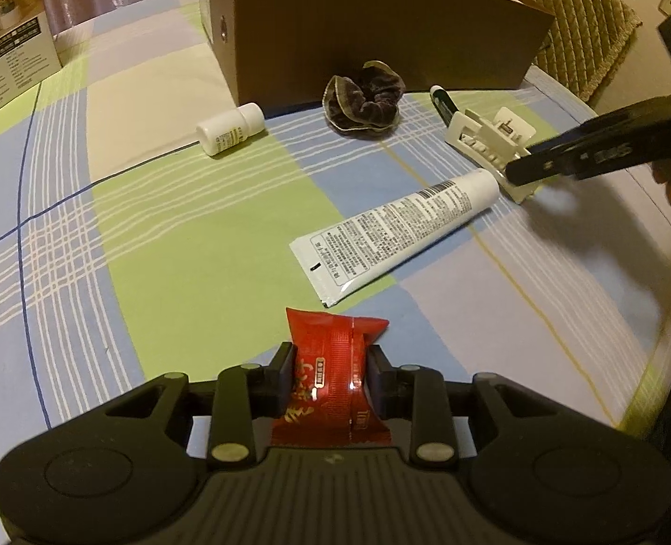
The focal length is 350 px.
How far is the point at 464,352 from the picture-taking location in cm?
18.1

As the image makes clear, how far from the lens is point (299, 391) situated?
13.3 cm

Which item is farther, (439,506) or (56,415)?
(56,415)

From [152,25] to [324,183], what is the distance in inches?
15.15

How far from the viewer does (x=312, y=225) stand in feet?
0.698

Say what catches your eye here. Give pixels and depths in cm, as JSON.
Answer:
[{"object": "snack packet", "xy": [331, 373], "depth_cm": 13.6}]

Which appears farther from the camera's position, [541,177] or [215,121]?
[215,121]

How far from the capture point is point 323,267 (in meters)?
0.192

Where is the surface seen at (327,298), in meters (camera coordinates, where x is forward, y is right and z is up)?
(0.187, -0.004, -0.014)

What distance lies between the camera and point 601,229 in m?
0.246

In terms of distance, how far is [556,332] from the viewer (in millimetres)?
192

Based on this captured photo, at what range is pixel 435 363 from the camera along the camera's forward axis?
17.7cm

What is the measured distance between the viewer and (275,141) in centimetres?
24.8

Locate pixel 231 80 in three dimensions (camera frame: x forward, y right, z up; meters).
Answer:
(0.245, -0.085, 0.156)

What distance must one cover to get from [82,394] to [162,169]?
16.1 cm

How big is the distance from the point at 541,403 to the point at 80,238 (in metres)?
0.256

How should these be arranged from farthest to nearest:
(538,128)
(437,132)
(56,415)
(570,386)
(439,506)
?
(538,128), (437,132), (570,386), (56,415), (439,506)

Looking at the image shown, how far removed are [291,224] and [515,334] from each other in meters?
0.153
